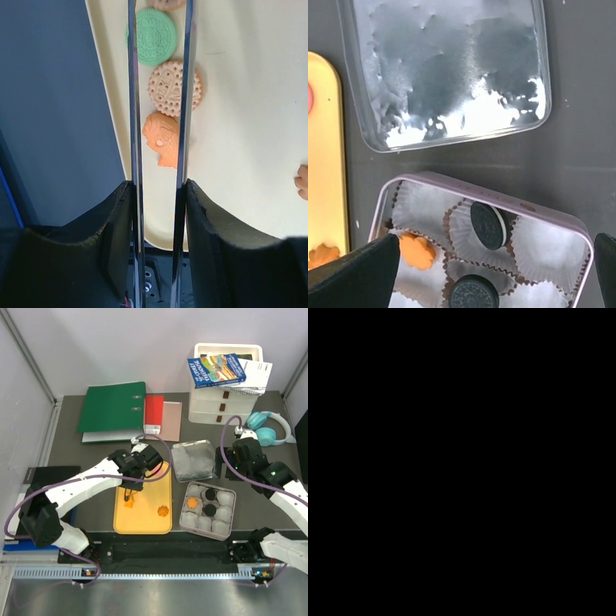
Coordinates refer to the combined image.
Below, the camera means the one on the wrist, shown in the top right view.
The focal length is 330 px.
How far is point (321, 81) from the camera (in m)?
0.326
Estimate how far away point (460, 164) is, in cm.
31.8
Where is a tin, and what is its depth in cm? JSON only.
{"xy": [504, 205], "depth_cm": 26.3}
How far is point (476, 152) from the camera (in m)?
0.314
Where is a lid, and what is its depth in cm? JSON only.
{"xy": [455, 67], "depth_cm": 30.5}
